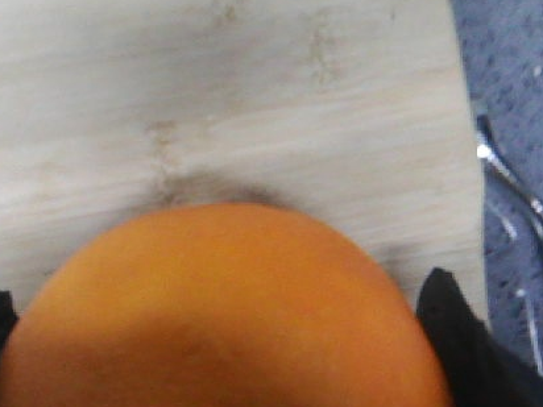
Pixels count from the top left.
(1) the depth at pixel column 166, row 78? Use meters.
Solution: 0.144 m.
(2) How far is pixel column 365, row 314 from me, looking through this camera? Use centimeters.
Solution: 9.3 cm.
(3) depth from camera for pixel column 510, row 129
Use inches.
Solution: 6.6 in.
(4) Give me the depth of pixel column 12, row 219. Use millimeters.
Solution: 138 mm.
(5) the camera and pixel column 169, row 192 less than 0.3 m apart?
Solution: Yep.
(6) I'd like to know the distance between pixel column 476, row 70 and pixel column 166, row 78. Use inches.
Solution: 3.1 in.
